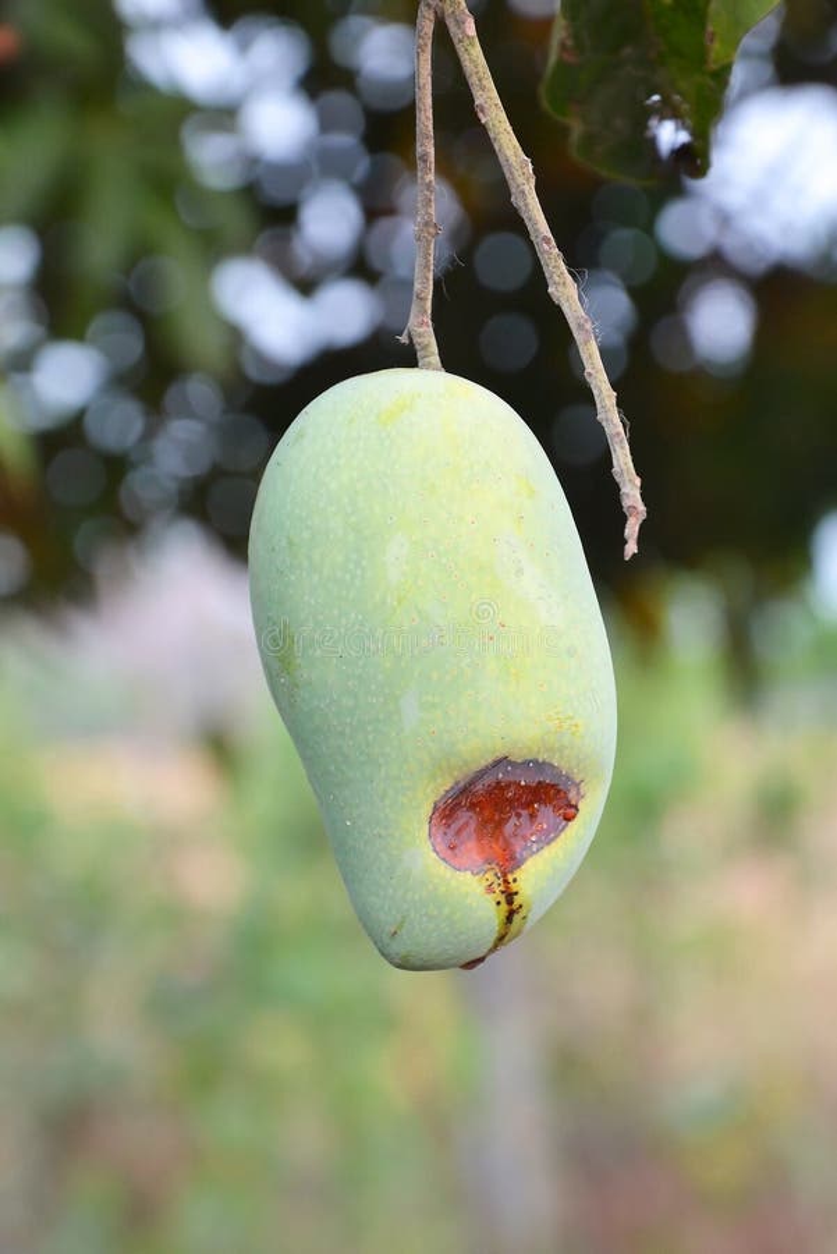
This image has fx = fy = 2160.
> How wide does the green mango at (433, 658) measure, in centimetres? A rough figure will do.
About 7 cm.
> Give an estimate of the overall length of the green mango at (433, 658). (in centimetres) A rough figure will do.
About 12 cm.
